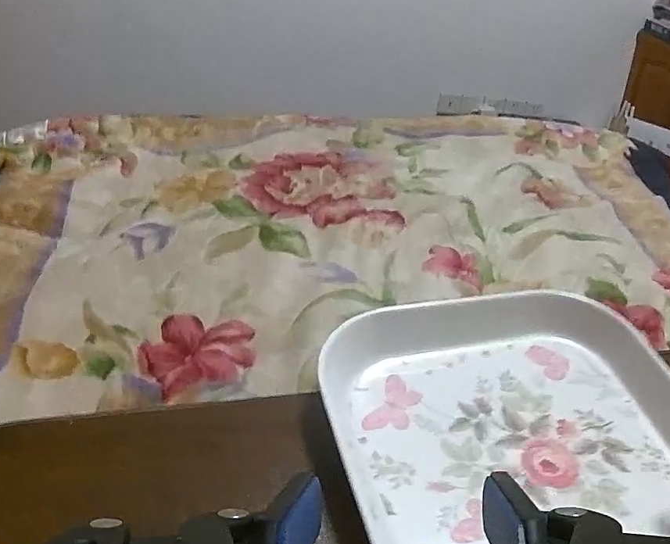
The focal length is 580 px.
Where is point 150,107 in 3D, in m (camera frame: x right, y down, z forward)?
(-0.613, -0.550, 1.798)

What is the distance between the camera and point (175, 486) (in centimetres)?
18.8

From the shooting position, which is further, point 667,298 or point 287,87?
point 287,87

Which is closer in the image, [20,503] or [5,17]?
[20,503]

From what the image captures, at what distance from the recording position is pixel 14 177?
2.852ft

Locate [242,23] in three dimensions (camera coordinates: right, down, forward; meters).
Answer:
(-0.306, -0.789, 1.703)

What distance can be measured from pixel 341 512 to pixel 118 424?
94 millimetres

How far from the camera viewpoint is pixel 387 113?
1944mm

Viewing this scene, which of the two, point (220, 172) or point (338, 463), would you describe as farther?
point (220, 172)

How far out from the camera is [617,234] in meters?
0.900

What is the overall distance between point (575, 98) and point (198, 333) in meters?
1.838

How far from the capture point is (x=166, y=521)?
176mm

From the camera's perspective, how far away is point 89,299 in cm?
67.6

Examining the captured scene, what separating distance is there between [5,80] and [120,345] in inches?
60.35

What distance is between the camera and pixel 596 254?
845 millimetres

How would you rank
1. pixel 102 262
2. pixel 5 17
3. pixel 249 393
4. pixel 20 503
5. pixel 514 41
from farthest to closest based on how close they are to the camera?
pixel 514 41
pixel 5 17
pixel 102 262
pixel 249 393
pixel 20 503

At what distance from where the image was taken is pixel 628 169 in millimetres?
1132

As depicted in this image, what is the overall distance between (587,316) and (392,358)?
91 mm

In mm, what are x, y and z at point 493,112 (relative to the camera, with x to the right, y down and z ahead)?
(552, -584, 1983)

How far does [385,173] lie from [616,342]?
2.710 ft

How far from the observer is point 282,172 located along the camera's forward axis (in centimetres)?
100.0

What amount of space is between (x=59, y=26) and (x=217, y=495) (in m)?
1.863

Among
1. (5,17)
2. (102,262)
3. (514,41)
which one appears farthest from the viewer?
(514,41)
